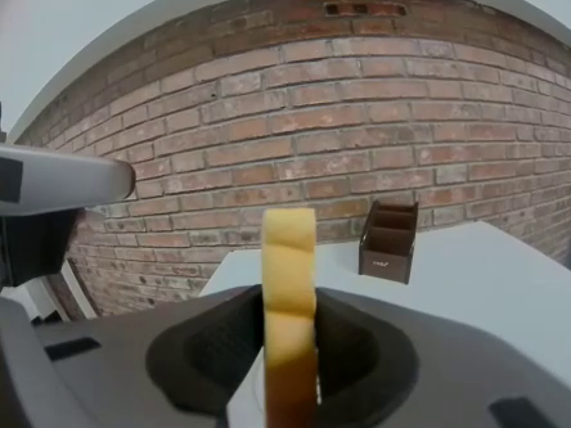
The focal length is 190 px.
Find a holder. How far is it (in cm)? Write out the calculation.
Position in the image: (389, 240)
Edge pixels: (360, 236), (414, 244)
Apparent span = sqrt((414 - 360)^2 + (244 - 236)^2) = 55 px
Actual span ≈ 10.3 cm
Distance from the camera = focal length * actual span / apparent span = 190 * 10.3 / 55 = 35.6 cm
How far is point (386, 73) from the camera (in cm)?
40.8
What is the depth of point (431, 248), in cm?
41.5
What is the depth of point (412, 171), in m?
0.46
